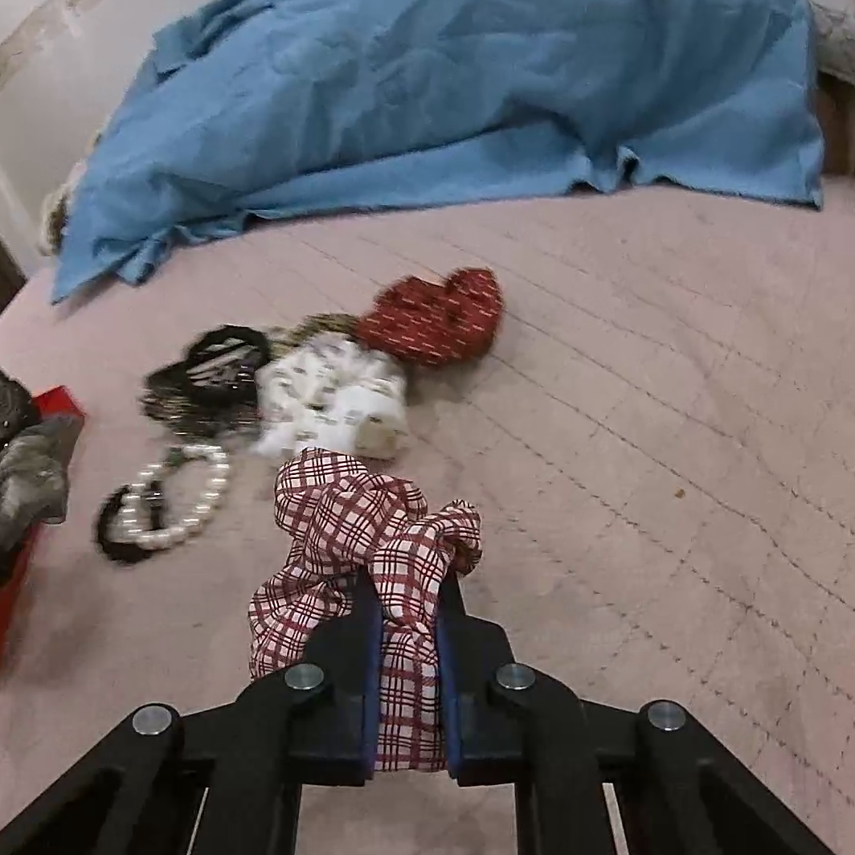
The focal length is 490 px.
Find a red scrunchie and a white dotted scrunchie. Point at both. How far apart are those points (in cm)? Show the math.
Red scrunchie: at (433, 319), depth ≈ 24.9 cm
White dotted scrunchie: at (337, 403), depth ≈ 22.9 cm
Offset across the image ≈ 6.6 cm
Depth offset = 24.9 − 22.9 = 2.0 cm
Distance = √(offset across the image² + depth offset²) = √(6.6² + 2.0²) = 6.9 cm
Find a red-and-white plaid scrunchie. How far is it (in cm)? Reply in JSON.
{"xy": [361, 516], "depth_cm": 12.3}
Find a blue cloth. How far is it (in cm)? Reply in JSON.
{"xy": [449, 74], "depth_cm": 37.3}
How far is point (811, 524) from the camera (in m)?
0.158
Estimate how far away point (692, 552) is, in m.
0.172
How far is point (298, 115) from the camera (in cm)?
42.4
